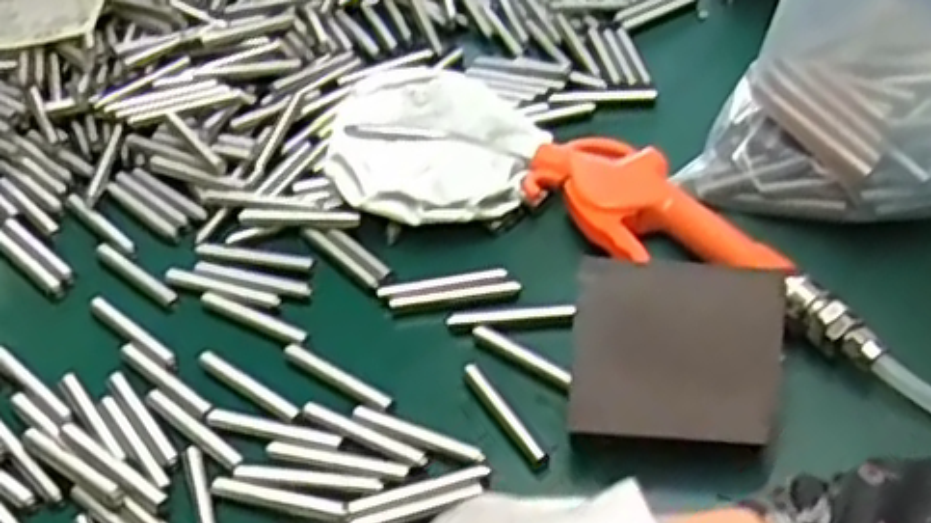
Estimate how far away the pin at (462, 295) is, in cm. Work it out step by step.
Opposite edges: (388, 307), (522, 287)
True span ≈ 6.0 cm
Span in pixels = √((522 − 388)² + (307 − 287)²) = 135 px
Focal length ≈ 1080 px
Distance from the camera = focal length × true span ÷ span in pixels = 1080 × 6.0 ÷ 135 = 48.0 cm
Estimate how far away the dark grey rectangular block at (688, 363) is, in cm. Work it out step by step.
Opposite edges: (573, 351), (782, 351)
True span ≈ 7.7 cm
Span in pixels = 782 − 573 = 209 px
Distance from the camera = focal length × true span ÷ span in pixels = 1080 × 7.7 ÷ 209 = 39.8 cm
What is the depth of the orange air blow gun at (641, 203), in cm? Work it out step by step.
Opposite edges: (577, 138), (787, 272)
True span ≈ 11.6 cm
Span in pixels = √((787 − 577)² + (272 − 138)²) = 249 px
Distance from the camera = focal length × true span ÷ span in pixels = 1080 × 11.6 ÷ 249 = 50.3 cm
